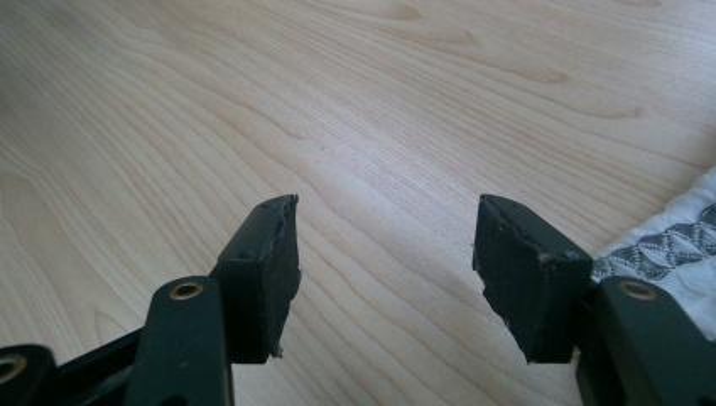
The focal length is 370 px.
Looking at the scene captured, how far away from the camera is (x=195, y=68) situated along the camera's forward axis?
0.223 m

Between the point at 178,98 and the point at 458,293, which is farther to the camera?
the point at 178,98

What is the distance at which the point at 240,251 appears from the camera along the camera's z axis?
69 millimetres

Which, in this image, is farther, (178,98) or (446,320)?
(178,98)

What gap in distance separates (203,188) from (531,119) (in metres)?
0.160

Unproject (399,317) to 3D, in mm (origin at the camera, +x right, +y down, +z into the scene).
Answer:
(17, 45, 143)

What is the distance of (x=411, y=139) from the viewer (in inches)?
6.76

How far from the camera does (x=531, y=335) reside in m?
0.074

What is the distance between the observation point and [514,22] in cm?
18.3

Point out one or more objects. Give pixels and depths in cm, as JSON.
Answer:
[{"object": "cloth", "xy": [674, 246], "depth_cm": 11.7}]

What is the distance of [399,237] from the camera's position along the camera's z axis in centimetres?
15.5

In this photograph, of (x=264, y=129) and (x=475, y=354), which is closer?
(x=475, y=354)

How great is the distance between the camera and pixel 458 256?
147 millimetres

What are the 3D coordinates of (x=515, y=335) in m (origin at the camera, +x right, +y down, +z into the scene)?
(0.035, 0.029, 0.080)

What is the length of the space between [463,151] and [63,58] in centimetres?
28.3

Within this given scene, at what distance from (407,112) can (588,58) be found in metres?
0.085

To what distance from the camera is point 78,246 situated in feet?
0.628
